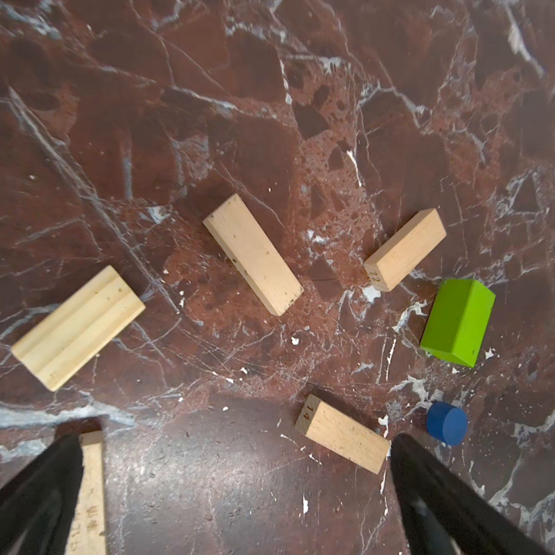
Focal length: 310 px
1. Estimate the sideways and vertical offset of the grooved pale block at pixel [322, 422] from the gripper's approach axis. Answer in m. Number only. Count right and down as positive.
+0.060, +0.094
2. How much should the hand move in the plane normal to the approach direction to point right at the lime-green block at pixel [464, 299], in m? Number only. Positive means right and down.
+0.186, +0.041
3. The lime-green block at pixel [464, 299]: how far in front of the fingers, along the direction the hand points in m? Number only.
0.154
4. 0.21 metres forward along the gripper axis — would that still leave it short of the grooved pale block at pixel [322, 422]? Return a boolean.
false
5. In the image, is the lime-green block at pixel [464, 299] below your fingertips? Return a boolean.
false
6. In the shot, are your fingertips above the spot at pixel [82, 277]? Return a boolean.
false
